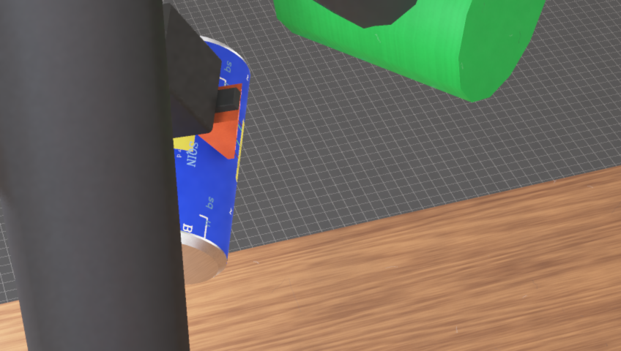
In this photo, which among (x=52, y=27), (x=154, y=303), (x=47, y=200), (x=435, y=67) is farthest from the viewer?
(x=435, y=67)

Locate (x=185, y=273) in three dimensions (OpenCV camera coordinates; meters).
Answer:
(-0.065, 0.051, 0.792)

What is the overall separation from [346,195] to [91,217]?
1.554 metres

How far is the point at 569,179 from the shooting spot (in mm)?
1068

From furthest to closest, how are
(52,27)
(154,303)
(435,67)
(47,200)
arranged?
1. (435,67)
2. (154,303)
3. (47,200)
4. (52,27)

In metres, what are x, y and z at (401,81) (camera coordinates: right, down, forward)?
(0.134, -0.138, 2.220)

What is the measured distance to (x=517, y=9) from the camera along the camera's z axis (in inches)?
22.92

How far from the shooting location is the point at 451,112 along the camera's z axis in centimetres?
216.5

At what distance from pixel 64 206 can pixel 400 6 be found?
0.151m

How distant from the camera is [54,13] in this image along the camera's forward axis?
42.4 centimetres

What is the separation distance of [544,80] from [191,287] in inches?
52.31

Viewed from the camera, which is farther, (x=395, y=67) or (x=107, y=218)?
(x=395, y=67)

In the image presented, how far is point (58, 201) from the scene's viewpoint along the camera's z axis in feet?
1.545

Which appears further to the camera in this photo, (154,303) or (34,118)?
(154,303)

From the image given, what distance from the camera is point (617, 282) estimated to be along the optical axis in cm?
98.9

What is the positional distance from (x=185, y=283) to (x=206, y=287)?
0.180 meters

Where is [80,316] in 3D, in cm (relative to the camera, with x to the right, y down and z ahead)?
(-7.7, 4.7, 50.5)

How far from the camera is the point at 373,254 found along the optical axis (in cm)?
100.8

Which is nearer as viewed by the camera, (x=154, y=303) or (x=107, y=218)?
(x=107, y=218)

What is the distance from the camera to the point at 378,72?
223.6 centimetres

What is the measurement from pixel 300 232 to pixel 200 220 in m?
1.207

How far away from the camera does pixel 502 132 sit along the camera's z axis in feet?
6.988

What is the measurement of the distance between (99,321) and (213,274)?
284 millimetres
